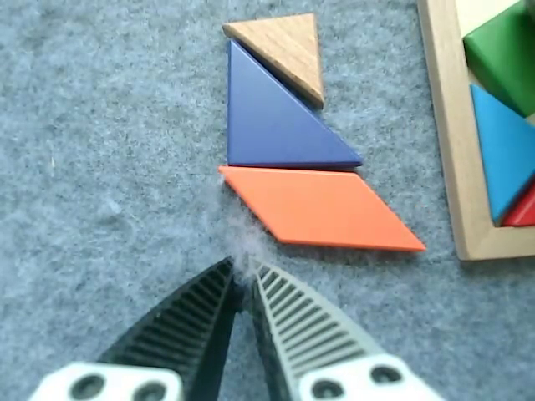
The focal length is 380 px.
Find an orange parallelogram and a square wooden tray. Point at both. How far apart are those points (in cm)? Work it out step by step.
Orange parallelogram: at (322, 207), depth ≈ 12.5 cm
Square wooden tray: at (447, 126), depth ≈ 12.8 cm
Gap in the image plane ≈ 5.0 cm
Depth gap = 12.8 - 12.5 = 0.3 cm
Straight-line distance = √(gap in the image plane² + depth gap²) = √(5.0² + 0.3²) = 5.0 cm
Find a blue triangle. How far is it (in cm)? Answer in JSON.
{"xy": [272, 126], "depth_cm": 13.0}
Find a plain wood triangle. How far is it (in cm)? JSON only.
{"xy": [285, 47], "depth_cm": 13.3}
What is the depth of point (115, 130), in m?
0.142
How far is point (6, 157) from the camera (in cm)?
14.4
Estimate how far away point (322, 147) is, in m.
0.128
